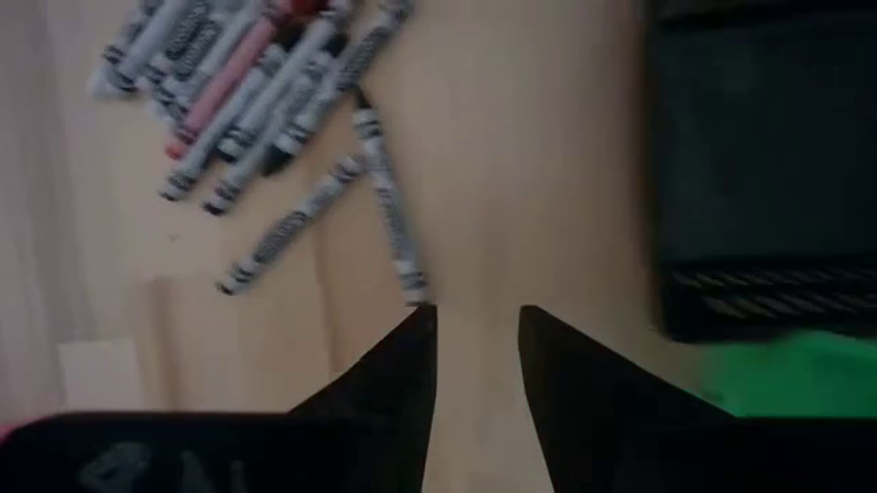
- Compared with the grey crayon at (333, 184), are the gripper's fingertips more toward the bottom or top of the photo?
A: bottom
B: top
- A: bottom
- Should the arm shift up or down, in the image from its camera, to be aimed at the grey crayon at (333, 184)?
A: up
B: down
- A: up
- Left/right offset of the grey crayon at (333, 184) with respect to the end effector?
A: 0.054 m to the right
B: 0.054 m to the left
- B: 0.054 m to the left
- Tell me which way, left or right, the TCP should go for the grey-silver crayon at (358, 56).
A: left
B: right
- A: left
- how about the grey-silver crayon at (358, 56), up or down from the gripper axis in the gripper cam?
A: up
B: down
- A: up
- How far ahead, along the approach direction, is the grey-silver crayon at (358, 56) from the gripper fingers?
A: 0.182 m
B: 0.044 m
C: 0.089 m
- C: 0.089 m
